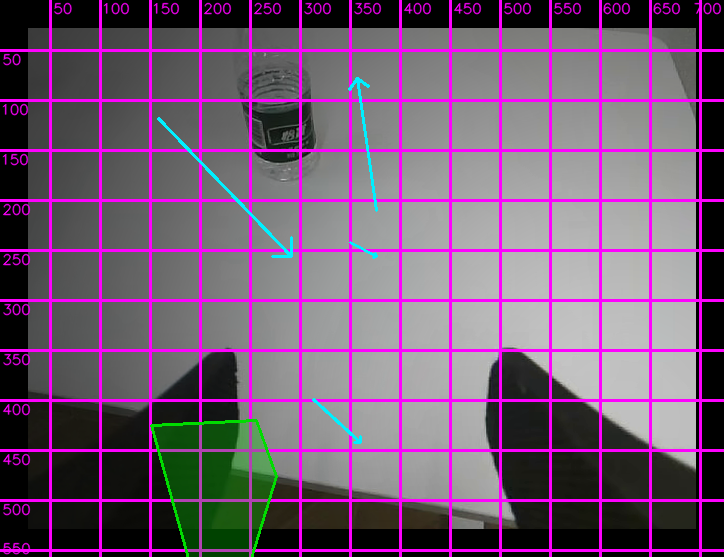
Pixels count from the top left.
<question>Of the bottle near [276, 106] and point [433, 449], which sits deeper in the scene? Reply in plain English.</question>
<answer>Checking the bottle near [276, 106] against point [433, 449], the farther from the camera turns out to be the bottle near [276, 106].</answer>
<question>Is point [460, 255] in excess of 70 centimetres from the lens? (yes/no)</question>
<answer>no</answer>
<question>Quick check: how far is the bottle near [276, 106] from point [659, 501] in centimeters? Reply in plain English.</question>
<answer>The Euclidean distance from the bottle near [276, 106] to point [659, 501] measures 39.5 centimetres.</answer>
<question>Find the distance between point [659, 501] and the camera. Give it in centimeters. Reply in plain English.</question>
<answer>In this image, the depth of point [659, 501] is roughly 6.2 centimetres.</answer>
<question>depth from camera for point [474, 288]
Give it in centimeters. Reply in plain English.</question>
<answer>The distance from the camera to point [474, 288] comes out to 40.6 centimetres.</answer>
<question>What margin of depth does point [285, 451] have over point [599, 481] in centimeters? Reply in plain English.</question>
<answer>Along the optical axis, point [285, 451] lies beyond point [599, 481] by 25.8 centimetres.</answer>
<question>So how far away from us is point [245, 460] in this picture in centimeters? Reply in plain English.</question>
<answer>Point [245, 460] sits 32.2 centimetres from the camera.</answer>
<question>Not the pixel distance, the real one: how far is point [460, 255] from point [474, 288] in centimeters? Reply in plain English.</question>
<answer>The distance of point [460, 255] from point [474, 288] is about 3.5 centimetres.</answer>
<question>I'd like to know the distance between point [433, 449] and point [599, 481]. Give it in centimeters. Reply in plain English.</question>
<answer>Measured point to point, point [433, 449] and point [599, 481] are 27.7 centimetres apart.</answer>
